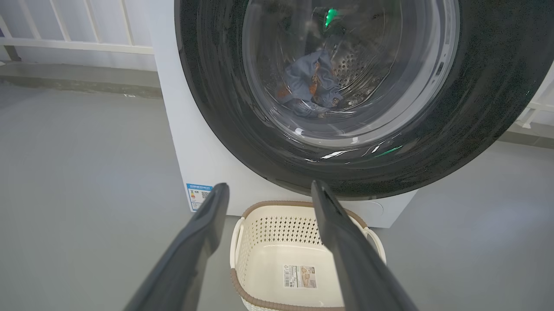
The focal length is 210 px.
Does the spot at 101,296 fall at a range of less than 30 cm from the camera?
No.
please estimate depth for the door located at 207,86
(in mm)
Approximately 323 mm.
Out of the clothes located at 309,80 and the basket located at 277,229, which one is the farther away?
The basket.
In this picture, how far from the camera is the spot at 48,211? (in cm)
Approximately 49.6 cm.
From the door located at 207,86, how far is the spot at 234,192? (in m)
Approximately 0.268 m.
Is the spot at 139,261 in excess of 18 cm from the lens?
Yes.
